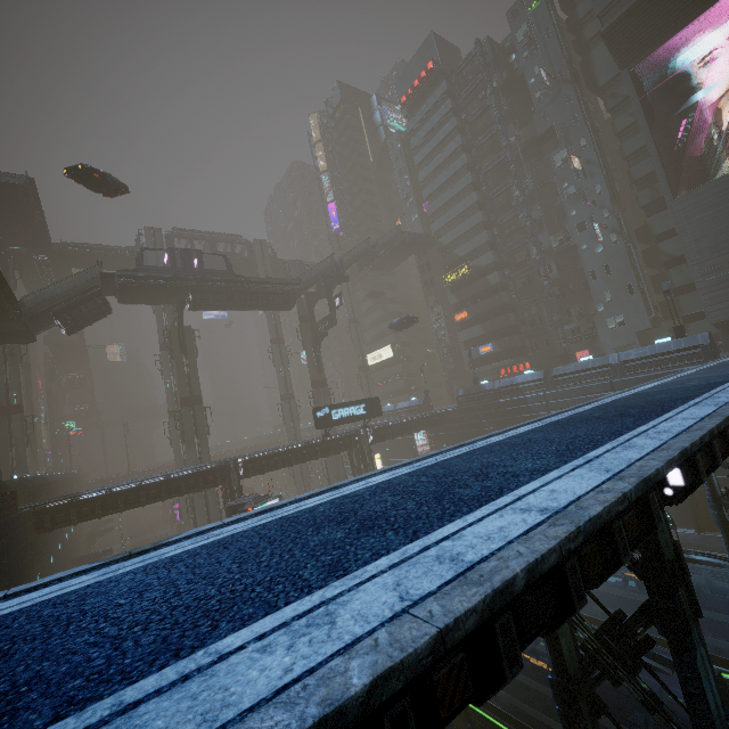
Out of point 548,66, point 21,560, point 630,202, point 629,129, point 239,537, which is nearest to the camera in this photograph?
point 239,537

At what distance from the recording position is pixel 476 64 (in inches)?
2068

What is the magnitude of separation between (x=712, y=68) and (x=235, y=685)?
72083mm

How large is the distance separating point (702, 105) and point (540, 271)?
3018cm

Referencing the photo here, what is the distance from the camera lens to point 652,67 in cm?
4788

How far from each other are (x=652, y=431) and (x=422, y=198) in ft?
212

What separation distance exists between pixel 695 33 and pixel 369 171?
5145 cm

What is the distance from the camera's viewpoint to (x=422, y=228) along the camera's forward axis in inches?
2430

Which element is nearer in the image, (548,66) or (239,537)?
(239,537)

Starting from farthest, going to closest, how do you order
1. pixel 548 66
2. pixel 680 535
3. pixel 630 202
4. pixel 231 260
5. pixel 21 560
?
pixel 231 260 → pixel 630 202 → pixel 548 66 → pixel 680 535 → pixel 21 560

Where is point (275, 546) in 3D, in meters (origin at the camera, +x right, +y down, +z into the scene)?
(-0.99, 2.01, 4.04)

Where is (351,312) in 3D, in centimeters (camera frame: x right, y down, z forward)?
(-242, -958, 6738)

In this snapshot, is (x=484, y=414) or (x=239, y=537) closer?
(x=239, y=537)

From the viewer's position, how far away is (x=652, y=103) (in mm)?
49062

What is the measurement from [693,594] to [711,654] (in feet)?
37.0

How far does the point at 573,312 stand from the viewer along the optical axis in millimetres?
46156

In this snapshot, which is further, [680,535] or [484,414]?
[484,414]

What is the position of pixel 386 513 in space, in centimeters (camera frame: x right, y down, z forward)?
(27, 180, 441)

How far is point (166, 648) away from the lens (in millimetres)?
2352

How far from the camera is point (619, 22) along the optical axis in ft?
115

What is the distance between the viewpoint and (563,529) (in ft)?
9.33

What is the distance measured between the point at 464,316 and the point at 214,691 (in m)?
55.5

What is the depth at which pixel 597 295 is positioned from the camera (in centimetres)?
4244
